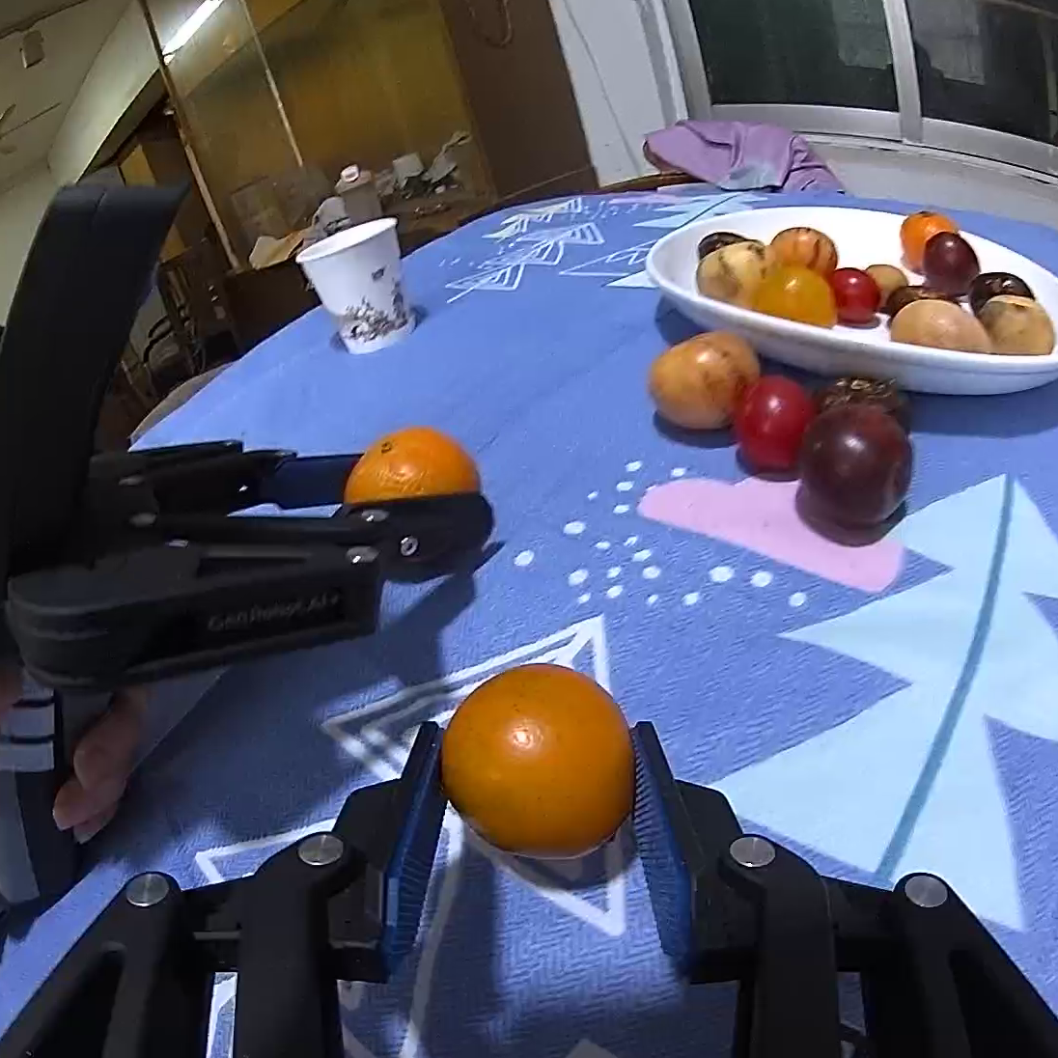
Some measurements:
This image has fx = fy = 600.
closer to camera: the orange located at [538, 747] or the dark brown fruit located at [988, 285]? the orange
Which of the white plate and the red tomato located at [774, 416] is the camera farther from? the white plate
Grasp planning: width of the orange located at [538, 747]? about 3.6 centimetres
